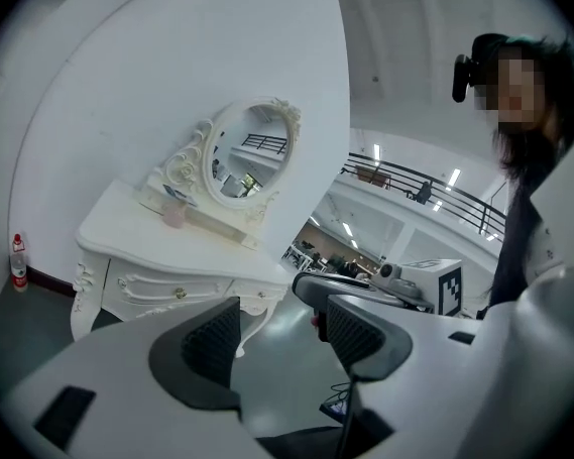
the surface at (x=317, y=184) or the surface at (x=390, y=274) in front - the surface at (x=390, y=274)
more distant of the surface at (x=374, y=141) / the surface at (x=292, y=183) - the surface at (x=374, y=141)
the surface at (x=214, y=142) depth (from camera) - 0.579 metres
